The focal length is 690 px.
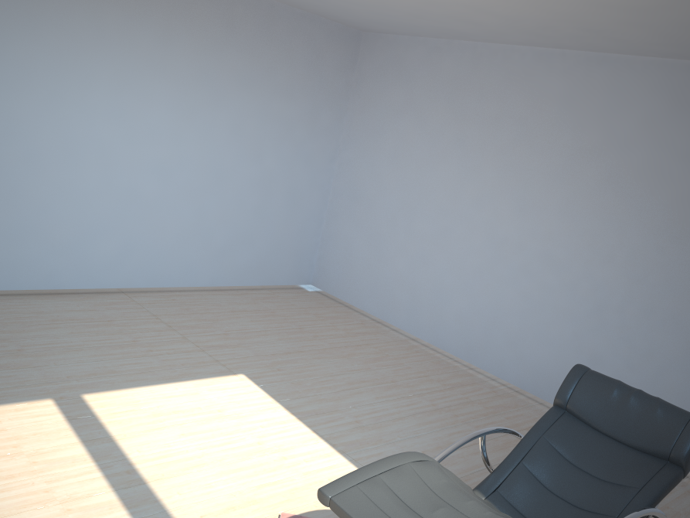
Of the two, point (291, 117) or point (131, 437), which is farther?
point (291, 117)

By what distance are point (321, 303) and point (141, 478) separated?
406 centimetres

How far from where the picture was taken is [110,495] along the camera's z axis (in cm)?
335

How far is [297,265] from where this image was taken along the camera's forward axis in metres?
7.77

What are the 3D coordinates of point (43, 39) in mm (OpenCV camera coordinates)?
(-2332, -1696, 5324)

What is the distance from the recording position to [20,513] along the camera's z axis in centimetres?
309

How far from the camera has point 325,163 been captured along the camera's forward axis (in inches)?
300

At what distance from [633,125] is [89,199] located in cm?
453

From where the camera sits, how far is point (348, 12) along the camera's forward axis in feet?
20.8

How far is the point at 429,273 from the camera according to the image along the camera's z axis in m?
6.73

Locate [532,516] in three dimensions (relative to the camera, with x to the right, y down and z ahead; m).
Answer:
(0.88, 1.21, 3.22)

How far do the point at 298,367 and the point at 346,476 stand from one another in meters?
2.94

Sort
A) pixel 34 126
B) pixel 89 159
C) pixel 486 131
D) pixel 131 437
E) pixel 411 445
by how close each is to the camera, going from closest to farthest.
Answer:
pixel 131 437 < pixel 411 445 < pixel 34 126 < pixel 89 159 < pixel 486 131

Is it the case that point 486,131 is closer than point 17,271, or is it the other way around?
point 17,271

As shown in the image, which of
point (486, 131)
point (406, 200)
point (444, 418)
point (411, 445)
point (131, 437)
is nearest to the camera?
point (131, 437)

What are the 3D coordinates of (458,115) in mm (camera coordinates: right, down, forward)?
(1085, -1369, 6499)

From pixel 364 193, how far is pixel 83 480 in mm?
4608

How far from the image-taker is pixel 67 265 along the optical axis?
19.6 feet

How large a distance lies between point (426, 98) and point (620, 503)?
4582mm

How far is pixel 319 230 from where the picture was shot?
7.84 metres

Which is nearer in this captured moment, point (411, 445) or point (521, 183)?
point (411, 445)

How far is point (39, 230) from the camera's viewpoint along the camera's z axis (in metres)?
5.73

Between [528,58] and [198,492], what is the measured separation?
4.49 metres
